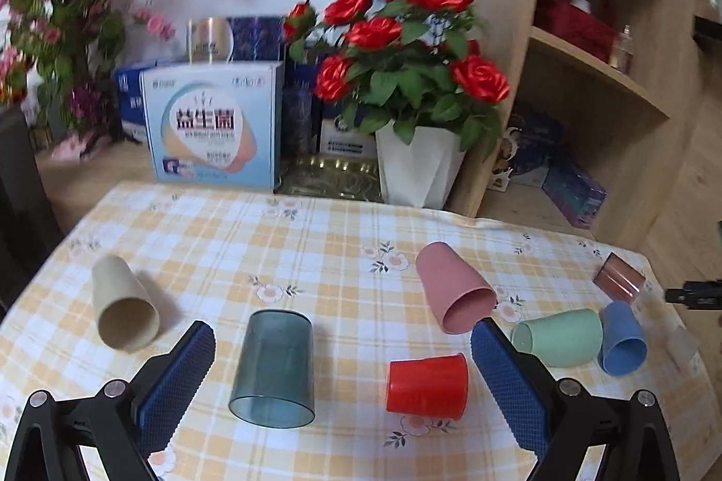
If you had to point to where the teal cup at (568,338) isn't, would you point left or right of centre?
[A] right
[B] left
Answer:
B
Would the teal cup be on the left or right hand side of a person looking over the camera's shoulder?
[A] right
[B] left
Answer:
A
